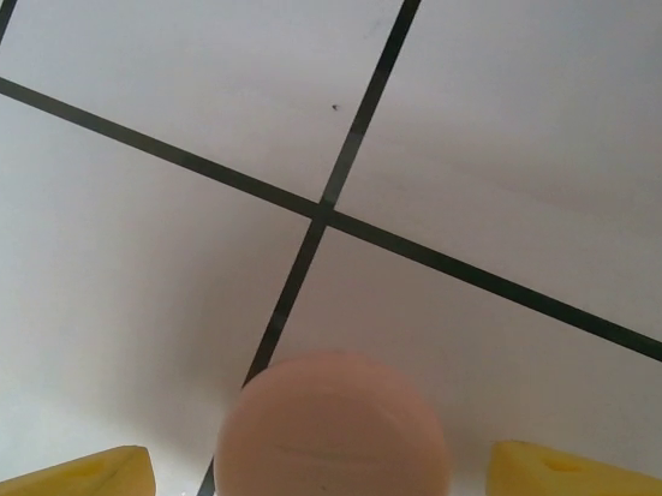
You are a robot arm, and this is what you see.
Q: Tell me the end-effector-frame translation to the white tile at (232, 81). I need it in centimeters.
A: 2.1 cm to the left, then 6.7 cm up, then 6.0 cm forward
